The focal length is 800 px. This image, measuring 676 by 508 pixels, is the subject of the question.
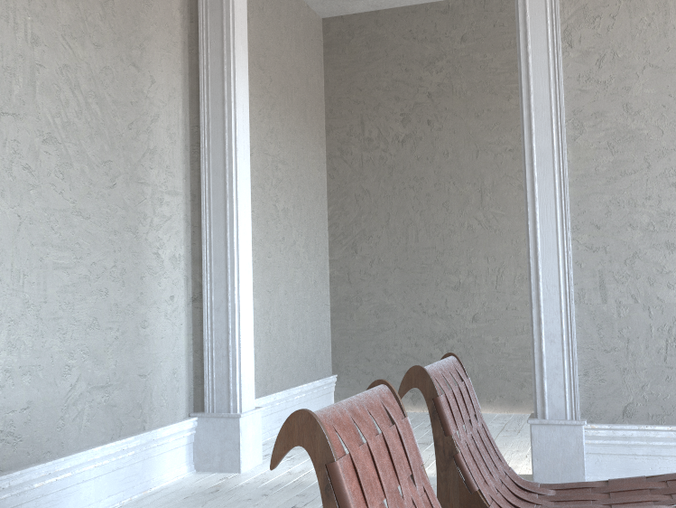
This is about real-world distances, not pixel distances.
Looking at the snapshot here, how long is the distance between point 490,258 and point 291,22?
7.83 ft

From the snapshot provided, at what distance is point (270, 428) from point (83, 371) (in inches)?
81.7

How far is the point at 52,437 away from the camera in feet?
10.7

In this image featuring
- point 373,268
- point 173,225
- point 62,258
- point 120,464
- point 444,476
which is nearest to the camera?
point 444,476

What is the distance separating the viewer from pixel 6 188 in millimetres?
3058

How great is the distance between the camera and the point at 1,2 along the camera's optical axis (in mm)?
3070

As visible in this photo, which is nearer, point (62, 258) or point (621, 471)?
point (62, 258)

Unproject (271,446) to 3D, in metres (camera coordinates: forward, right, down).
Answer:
(4.99, -0.42, 1.20)

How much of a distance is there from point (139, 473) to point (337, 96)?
3.86 meters

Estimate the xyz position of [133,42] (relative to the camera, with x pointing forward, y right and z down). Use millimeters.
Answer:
(3953, -1020, -1049)

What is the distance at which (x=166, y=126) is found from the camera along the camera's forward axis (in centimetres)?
423

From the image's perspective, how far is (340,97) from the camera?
671 cm

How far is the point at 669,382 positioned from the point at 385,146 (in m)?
3.44

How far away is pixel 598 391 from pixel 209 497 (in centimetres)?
187

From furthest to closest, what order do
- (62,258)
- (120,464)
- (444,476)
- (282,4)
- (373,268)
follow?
(373,268), (282,4), (120,464), (62,258), (444,476)

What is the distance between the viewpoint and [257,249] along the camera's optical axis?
5297mm

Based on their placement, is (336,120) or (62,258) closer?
(62,258)

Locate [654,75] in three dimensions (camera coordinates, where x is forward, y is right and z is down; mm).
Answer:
(3730, 1478, -832)

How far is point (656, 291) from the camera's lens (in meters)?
3.69

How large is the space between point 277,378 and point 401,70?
274 centimetres

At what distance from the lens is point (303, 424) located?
51.1 inches

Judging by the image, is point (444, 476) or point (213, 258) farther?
point (213, 258)

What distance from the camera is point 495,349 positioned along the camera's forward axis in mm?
6214
